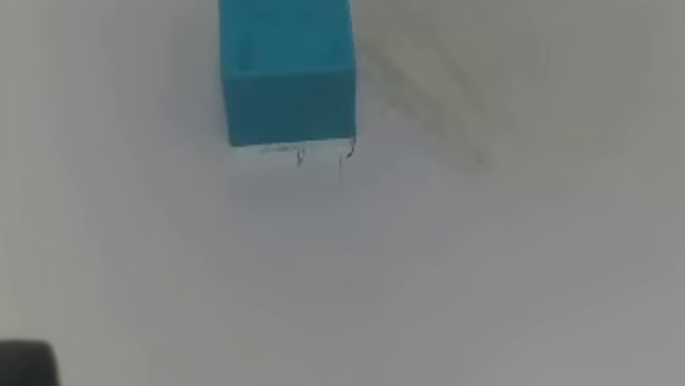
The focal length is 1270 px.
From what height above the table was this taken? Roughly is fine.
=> 34cm
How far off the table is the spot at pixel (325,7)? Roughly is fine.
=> 4cm
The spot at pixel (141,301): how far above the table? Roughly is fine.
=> 0cm
